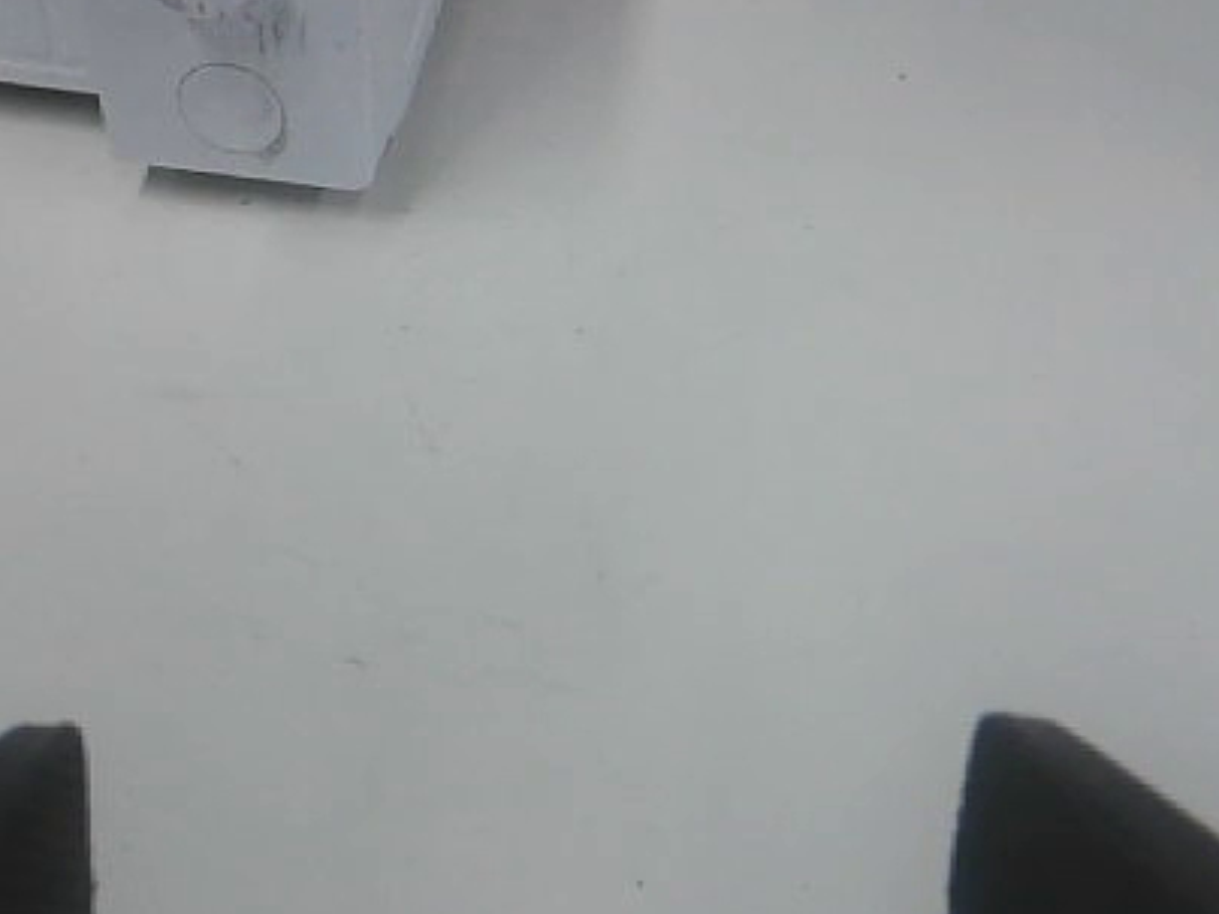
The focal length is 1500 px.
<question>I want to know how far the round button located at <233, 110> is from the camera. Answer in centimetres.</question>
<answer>50.1</answer>
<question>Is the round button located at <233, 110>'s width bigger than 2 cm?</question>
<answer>Yes</answer>
